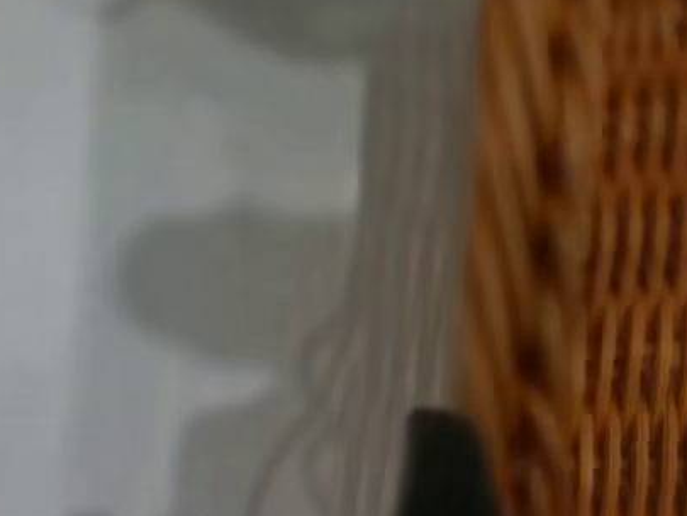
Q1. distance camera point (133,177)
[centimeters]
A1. Roughly 23.8cm.

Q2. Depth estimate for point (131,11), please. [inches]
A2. 9.5in or so.

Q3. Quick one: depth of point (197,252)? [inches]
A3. Roughly 9.4in.

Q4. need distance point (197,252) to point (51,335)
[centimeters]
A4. Roughly 3.8cm.

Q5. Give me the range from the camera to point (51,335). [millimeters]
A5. Looks like 235mm.

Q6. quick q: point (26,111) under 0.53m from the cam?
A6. yes

